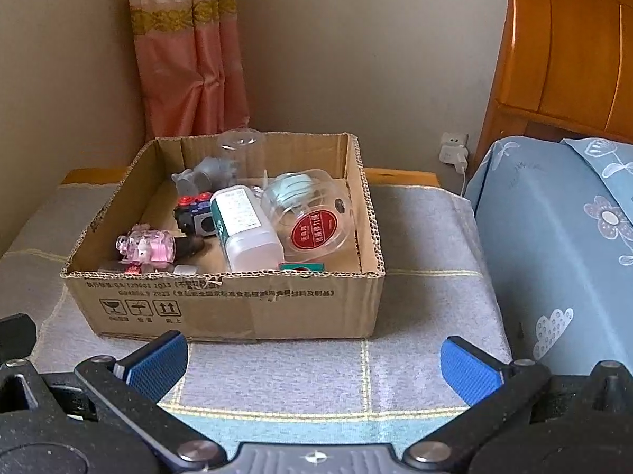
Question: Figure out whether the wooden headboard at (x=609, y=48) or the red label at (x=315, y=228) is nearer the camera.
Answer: the red label

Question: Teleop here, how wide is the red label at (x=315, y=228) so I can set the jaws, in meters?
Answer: 0.045 m

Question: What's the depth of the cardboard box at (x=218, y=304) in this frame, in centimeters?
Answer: 28.2 cm

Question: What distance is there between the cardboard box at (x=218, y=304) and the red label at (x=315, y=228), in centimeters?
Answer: 11.1 cm

